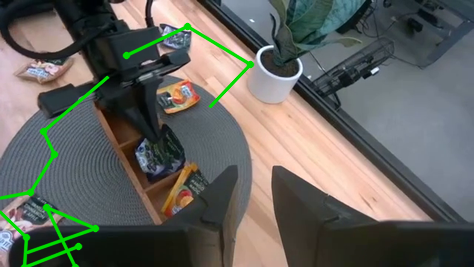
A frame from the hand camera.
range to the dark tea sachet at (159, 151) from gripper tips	10.3 inches
